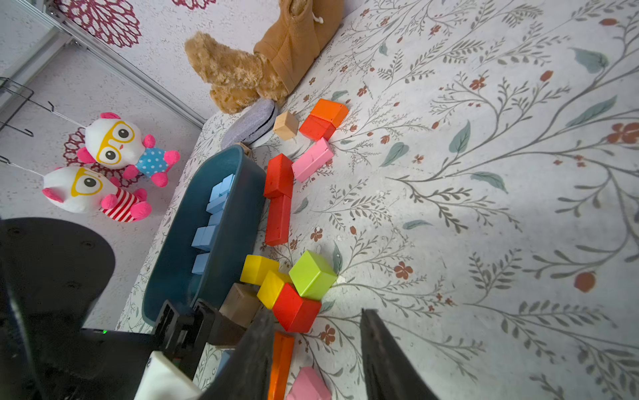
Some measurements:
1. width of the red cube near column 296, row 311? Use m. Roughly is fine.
My estimate is 0.04 metres.
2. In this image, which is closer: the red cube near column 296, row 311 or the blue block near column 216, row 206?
It's the red cube.
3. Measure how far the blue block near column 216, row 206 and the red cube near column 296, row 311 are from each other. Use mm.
253 millimetres or so.
